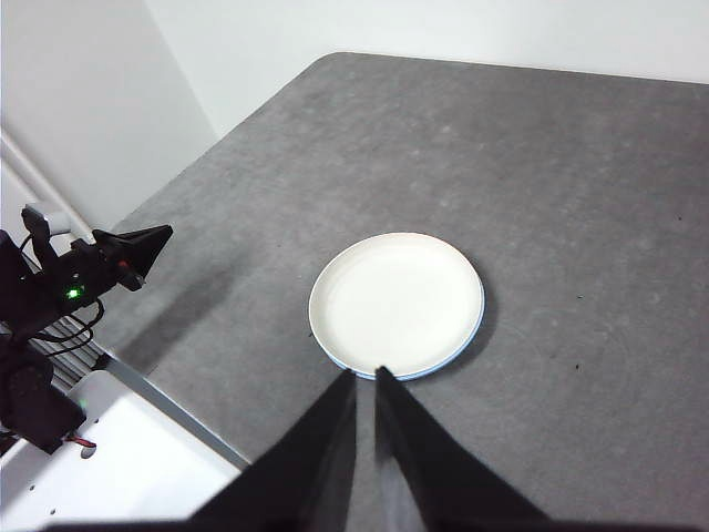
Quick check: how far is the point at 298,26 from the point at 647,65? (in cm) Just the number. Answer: 71.7
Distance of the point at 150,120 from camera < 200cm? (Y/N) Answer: Y.
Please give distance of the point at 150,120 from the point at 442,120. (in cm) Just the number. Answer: 102.7
